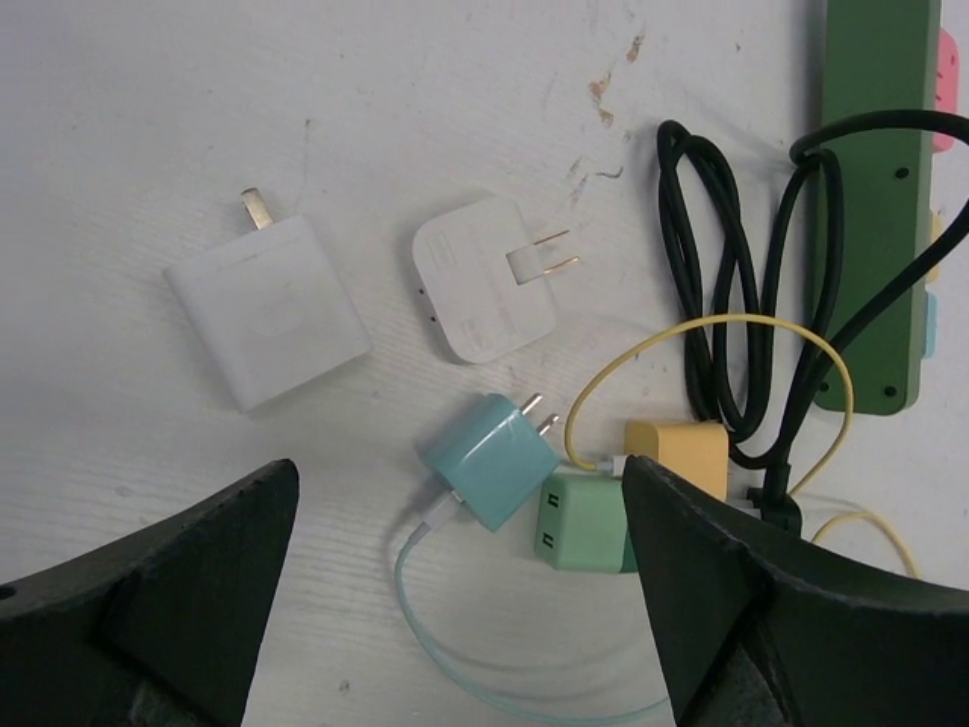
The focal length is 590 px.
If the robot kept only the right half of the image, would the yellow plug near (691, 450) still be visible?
yes
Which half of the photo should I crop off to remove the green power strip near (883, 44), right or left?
right
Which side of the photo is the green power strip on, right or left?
right
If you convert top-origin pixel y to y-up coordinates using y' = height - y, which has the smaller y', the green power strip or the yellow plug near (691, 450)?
the yellow plug
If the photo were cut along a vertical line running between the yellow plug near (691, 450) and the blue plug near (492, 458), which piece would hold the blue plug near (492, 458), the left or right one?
left
